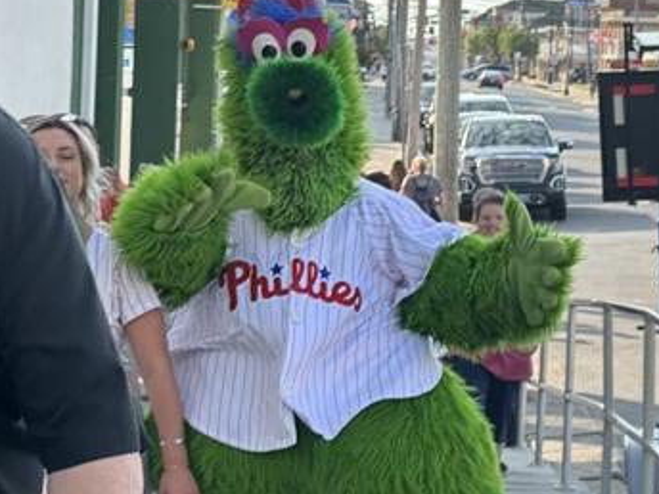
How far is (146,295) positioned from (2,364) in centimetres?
225

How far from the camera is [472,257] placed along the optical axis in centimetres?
479

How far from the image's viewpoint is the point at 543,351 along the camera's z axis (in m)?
12.2

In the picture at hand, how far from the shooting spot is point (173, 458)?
4620mm

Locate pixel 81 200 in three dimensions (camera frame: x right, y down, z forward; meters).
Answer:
(-0.69, -0.13, 5.54)

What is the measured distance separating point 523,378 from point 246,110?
5838 millimetres

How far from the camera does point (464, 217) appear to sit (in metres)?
36.1

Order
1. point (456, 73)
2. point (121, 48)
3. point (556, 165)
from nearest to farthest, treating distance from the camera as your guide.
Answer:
point (121, 48) < point (456, 73) < point (556, 165)

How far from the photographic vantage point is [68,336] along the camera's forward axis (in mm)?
2395

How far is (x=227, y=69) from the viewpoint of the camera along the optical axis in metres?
5.06

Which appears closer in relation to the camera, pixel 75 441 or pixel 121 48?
pixel 75 441

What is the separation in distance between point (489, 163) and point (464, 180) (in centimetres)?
73

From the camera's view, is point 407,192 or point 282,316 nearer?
point 282,316

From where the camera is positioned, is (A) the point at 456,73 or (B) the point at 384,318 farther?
(A) the point at 456,73

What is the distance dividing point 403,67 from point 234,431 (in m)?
57.4

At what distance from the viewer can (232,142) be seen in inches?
196

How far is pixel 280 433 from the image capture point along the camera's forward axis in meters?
4.54

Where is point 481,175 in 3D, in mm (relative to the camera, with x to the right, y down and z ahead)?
(2783, -1313, 35958)

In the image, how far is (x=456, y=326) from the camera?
4.74 meters

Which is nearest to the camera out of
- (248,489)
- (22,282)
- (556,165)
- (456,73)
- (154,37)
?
(22,282)

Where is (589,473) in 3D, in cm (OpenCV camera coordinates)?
(178, 156, 1351)

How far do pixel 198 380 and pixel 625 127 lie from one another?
6.89 m

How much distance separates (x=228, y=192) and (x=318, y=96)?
37cm
